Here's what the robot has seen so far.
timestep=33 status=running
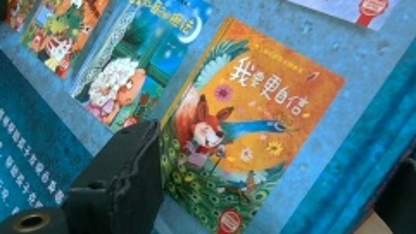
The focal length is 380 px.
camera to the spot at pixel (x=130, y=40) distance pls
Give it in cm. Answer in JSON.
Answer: {"answer_cm": 12.3}
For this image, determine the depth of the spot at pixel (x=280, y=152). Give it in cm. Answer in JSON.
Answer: {"answer_cm": 8.3}
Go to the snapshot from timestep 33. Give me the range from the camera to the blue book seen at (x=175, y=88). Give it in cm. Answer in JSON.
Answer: {"answer_cm": 10.3}
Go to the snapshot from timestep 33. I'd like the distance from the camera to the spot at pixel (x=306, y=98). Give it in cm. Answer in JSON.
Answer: {"answer_cm": 8.2}
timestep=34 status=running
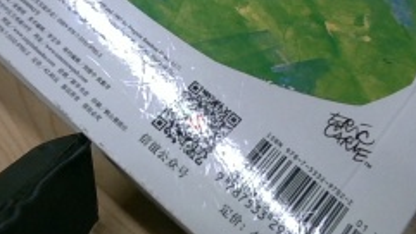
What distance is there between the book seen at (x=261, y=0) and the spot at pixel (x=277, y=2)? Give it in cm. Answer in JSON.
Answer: {"answer_cm": 0.4}
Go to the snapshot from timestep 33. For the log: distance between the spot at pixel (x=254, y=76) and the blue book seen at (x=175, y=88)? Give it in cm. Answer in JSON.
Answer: {"answer_cm": 2.4}
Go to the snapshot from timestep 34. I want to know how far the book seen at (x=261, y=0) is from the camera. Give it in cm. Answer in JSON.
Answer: {"answer_cm": 10.5}
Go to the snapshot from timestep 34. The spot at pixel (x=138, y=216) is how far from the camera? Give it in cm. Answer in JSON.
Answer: {"answer_cm": 10.0}
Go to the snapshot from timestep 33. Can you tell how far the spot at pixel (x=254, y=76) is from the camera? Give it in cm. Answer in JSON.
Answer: {"answer_cm": 9.0}
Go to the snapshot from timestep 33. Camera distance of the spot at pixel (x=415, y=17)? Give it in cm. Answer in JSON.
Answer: {"answer_cm": 7.2}
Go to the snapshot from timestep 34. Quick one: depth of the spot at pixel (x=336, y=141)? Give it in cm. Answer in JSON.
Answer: {"answer_cm": 8.7}
